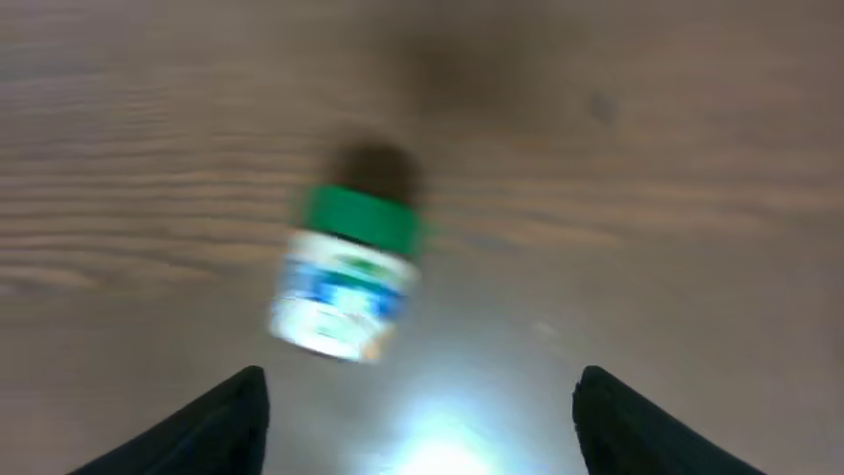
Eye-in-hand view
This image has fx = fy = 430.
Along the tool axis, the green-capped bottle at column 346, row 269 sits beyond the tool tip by 115 mm.
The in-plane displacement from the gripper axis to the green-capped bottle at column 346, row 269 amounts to 39 mm left and 36 mm down.
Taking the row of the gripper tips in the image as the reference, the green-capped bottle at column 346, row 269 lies above it.
